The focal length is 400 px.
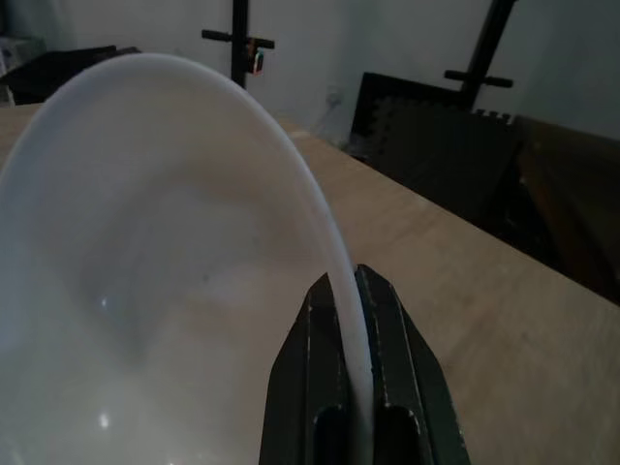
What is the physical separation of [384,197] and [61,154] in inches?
13.40

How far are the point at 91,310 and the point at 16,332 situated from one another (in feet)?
0.076

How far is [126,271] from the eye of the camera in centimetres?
14.2

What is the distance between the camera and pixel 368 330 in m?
0.075

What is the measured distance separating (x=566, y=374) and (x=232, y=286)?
0.790 feet

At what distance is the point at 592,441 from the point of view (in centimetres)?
21.9

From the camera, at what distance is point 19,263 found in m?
0.134

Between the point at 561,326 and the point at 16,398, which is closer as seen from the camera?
the point at 16,398

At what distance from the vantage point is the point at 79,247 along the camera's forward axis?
0.457 feet

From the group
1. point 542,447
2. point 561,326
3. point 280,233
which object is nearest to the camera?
point 280,233

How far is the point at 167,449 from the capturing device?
129 millimetres

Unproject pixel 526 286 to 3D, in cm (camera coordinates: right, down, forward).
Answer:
(17.5, 4.5, 33.0)

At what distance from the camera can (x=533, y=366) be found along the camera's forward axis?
0.259 m

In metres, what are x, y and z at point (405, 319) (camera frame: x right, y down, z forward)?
(0.018, 0.017, 0.079)

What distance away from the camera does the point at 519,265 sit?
35.3 centimetres

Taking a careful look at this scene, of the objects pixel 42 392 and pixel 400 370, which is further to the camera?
pixel 42 392

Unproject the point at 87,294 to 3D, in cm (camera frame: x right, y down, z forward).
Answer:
(-8.2, 2.3, 14.2)

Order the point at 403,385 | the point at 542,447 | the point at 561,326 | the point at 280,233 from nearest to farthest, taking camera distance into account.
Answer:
the point at 403,385
the point at 280,233
the point at 542,447
the point at 561,326

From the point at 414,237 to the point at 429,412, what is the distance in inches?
12.39

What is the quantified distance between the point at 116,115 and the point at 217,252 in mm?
49

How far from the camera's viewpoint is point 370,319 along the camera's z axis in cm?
7.7

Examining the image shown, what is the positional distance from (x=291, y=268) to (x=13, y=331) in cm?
10.2

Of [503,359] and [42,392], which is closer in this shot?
[42,392]
